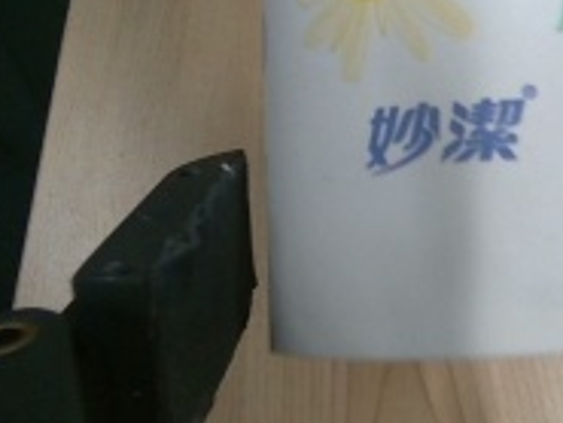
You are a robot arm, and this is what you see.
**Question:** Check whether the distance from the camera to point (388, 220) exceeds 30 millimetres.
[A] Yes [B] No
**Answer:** A

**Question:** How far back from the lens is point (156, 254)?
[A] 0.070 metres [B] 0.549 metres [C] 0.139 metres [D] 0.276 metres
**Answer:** A

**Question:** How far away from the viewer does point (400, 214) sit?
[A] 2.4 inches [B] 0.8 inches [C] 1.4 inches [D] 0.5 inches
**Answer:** A

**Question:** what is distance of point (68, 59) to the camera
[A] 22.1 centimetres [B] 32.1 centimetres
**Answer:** A

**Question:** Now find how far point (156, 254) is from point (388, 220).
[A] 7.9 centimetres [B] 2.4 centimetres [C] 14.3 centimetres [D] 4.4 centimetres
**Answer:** B

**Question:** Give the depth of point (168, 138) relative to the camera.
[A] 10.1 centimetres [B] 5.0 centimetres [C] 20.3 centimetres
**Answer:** C

